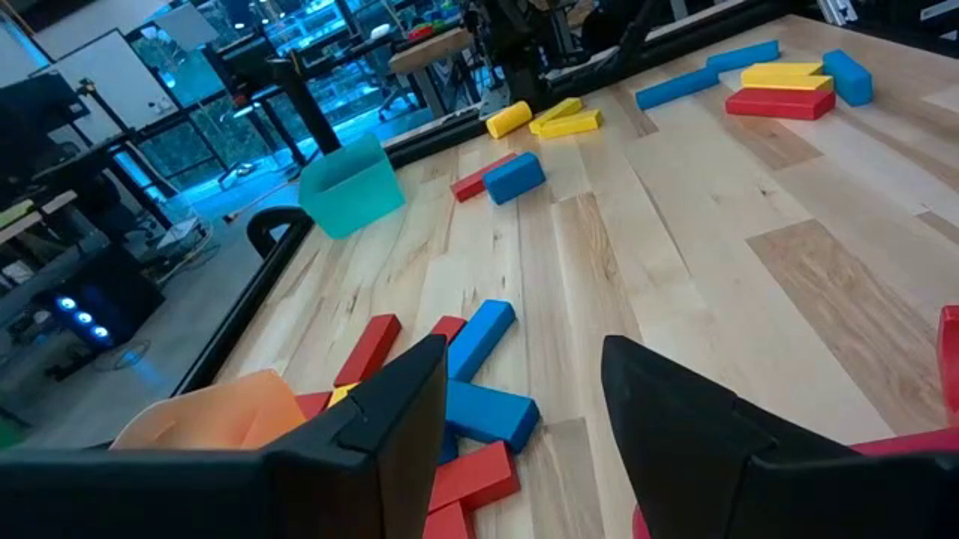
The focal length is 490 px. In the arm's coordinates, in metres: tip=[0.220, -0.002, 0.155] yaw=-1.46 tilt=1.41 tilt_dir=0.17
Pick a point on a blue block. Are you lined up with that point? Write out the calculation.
Blue block: at (490, 416)
Spot straight below the gripper: below the picture
Gap right in the picture ≈ -0.060 m
Gap up in the picture ≈ 0.120 m
Picture right, in the arm's axes = (cos(yaw), sin(yaw)) = (cos(-1.46), sin(-1.46)) = (0.111, -0.994)
Picture up, in the arm's axes = (-sin(yaw), cos(yaw)) = (0.994, 0.111)
Move = gap right × picture right + gap up × picture up = -0.060 × (0.111, -0.994) + 0.120 × (0.994, 0.111) = (0.113, 0.073) m
New position = tip + move = (0.220, -0.002) + (0.113, 0.073) = (0.333, 0.071) m
Distance to move = √(0.113² + 0.073²) = 0.135 m
Lined up (within 0.02 m)? 0.135 ≥ 0.02, so no
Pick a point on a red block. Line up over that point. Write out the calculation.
Red block: at (367, 357)
Spot straight below the gripper: below the picture
Gap right in the picture ≈ -0.161 m
Gap up in the picture ≈ 0.215 m
Picture right, in the arm's axes = (cos(yaw), sin(yaw)) = (cos(-1.46), sin(-1.46)) = (0.111, -0.994)
Picture up, in the arm's axes = (-sin(yaw), cos(yaw)) = (0.994, 0.111)
Move = gap right × picture right + gap up × picture up = -0.161 × (0.111, -0.994) + 0.215 × (0.994, 0.111) = (0.196, 0.184) m
New position = tip + move = (0.220, -0.002) + (0.196, 0.184) = (0.416, 0.182) m
Distance to move = √(0.196² + 0.184²) = 0.269 m
Lined up before moving (within 0.02 m)? 0.269 ≥ 0.02, so no
